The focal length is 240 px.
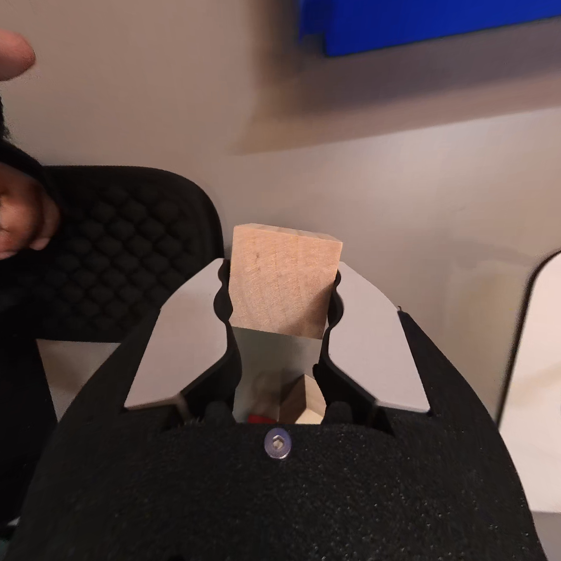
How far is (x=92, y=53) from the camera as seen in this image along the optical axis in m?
0.153

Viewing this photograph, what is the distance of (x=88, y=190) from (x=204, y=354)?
0.503ft

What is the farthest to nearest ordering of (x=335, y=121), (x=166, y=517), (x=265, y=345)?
(x=265, y=345) → (x=335, y=121) → (x=166, y=517)

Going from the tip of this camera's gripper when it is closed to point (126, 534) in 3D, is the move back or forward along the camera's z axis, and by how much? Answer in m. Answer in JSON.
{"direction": "back", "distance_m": 0.105}

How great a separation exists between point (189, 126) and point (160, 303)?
123 mm

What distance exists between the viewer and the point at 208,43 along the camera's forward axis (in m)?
0.149

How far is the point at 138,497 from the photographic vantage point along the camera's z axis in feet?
0.138

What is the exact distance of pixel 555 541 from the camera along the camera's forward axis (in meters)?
0.212

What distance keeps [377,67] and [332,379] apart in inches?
7.26

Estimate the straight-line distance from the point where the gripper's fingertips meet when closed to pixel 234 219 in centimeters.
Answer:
5.5

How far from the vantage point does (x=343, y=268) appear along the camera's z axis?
118mm

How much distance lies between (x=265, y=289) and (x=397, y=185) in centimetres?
12.0

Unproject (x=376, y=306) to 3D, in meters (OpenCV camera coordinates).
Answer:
(0.038, 0.010, 0.093)

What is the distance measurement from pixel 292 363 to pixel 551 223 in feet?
0.675

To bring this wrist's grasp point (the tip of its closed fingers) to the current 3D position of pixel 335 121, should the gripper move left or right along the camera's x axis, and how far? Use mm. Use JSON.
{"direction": "right", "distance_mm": 36}

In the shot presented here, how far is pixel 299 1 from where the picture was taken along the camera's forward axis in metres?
0.104

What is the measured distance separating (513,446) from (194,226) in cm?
30.2

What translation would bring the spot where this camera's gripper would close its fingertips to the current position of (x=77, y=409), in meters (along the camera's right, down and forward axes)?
(-0.050, 0.041, -0.085)

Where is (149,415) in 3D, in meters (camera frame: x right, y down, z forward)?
(-0.032, 0.033, 0.058)

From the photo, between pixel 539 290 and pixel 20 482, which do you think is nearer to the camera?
pixel 539 290

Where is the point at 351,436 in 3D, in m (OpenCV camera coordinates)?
(0.015, 0.033, 0.051)

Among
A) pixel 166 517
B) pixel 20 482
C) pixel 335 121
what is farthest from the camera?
pixel 20 482

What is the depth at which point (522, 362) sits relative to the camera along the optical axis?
0.176 metres

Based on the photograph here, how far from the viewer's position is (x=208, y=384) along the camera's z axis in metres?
0.066

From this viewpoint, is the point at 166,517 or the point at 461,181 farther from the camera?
the point at 461,181

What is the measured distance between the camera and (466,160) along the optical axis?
0.506ft

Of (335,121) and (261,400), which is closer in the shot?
(335,121)
